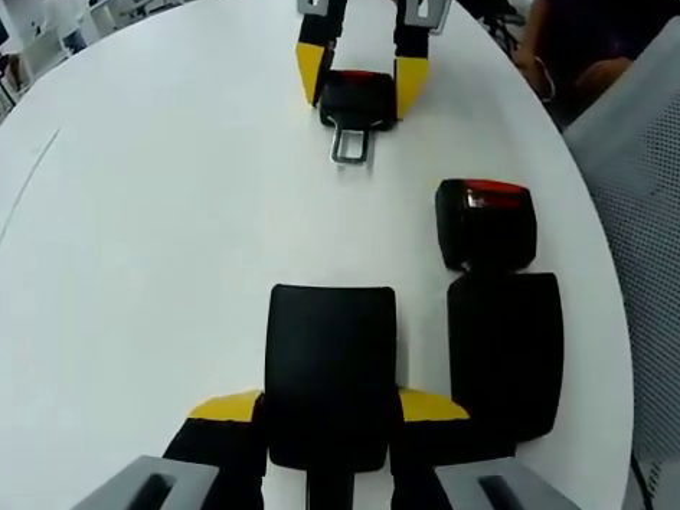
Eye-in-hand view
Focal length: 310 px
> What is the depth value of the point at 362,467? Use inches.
3.7 in
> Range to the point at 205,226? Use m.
0.174 m
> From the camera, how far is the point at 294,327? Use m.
0.111 m
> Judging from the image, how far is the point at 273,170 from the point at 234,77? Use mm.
140 mm
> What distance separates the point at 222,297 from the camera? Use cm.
15.5 cm
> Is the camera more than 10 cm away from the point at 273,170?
yep
